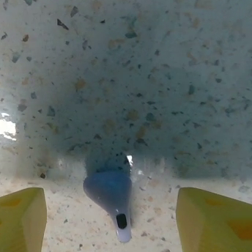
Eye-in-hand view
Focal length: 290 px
I want to touch the purple earbud near (108,191). How should I move, in my own frame, in centimeters? Format: JSON Positive means right and down and forward. Answer: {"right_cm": -0.1, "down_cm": -0.3, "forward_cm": 0.2}
